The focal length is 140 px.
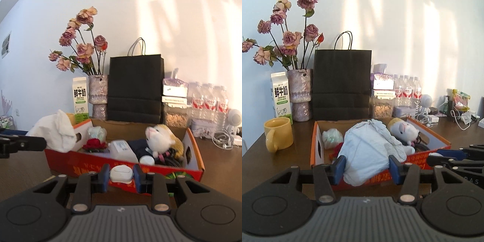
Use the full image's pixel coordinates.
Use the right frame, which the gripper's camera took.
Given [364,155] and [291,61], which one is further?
[291,61]

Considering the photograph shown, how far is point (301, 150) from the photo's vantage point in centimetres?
38.6

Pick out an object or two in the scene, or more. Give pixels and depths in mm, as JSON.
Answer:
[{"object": "red cardboard box", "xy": [421, 158], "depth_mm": 277}, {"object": "crumpled white cloth", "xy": [368, 148], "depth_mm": 145}, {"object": "black paper bag", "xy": [341, 84], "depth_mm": 592}, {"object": "yellow mug", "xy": [277, 134], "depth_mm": 355}, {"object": "milk carton", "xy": [280, 94], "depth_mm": 501}]

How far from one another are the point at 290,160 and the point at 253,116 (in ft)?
1.901

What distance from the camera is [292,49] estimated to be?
16.65 inches

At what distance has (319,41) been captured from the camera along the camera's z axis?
1.371ft

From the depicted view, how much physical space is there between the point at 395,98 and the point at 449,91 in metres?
0.486

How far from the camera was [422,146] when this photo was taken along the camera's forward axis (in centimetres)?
35.8

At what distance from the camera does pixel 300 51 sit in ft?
1.872

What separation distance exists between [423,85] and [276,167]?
837 millimetres

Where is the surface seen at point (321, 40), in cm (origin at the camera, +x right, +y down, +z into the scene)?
(-15.0, -28.6, 41.9)

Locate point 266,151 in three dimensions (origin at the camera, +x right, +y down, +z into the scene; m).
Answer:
(-0.309, 0.094, 0.358)

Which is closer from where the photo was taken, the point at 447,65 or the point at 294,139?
the point at 294,139

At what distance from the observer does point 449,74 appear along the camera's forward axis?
0.784 m

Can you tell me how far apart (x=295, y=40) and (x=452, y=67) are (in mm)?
947

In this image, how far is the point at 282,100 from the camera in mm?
513

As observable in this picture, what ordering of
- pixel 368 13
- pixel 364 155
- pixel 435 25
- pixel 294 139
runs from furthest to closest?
1. pixel 435 25
2. pixel 368 13
3. pixel 294 139
4. pixel 364 155

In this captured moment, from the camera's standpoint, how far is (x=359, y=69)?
1.893 feet
